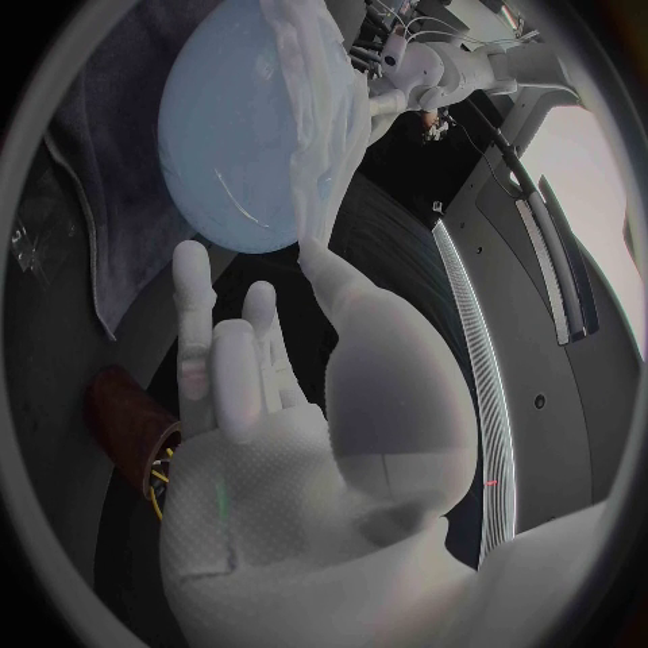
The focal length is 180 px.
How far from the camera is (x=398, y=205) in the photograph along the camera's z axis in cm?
204.6

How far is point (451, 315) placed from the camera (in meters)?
1.450

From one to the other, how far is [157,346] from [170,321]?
4.0 cm

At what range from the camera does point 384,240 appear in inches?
54.68

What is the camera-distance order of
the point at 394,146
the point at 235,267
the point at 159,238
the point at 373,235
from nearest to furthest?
the point at 159,238
the point at 235,267
the point at 373,235
the point at 394,146

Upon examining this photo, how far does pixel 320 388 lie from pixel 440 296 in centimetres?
146.4

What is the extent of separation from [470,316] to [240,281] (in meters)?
1.932

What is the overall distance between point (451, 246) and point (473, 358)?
3.982ft

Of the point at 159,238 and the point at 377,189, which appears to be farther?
the point at 377,189

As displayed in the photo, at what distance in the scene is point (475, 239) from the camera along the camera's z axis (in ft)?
4.880

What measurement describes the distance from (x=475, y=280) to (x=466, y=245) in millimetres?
443

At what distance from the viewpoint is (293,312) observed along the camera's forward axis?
2.479ft

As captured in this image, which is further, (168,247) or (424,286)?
(424,286)

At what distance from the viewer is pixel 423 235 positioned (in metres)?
1.972

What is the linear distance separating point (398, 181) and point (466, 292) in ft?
4.732

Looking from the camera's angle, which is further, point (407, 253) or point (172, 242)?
point (407, 253)

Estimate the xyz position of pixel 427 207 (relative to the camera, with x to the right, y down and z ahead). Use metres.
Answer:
(1.561, -1.338, 2.139)

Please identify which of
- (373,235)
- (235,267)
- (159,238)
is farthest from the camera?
(373,235)

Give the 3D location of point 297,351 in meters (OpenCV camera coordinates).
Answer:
(-0.079, 0.086, 0.686)

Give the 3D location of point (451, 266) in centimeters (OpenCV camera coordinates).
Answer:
(158.6, -54.4, 179.2)

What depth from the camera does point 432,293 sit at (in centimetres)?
142.1

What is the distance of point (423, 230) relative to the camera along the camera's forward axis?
2.095m

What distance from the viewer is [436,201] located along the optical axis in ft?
6.749
